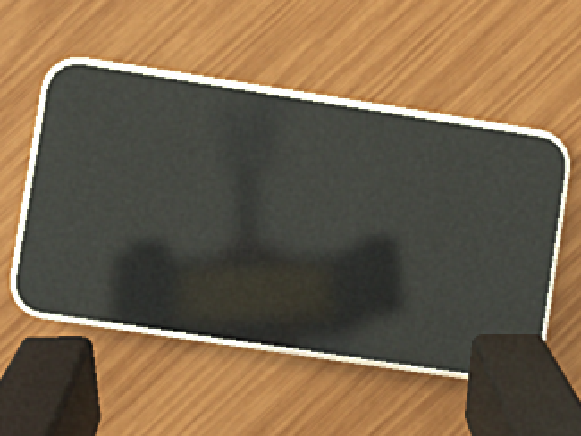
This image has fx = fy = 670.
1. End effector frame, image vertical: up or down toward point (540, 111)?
up
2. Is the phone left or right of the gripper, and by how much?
0.1 cm right
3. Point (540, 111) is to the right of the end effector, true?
yes
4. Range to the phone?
18.6 cm
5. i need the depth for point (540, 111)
19.9 cm
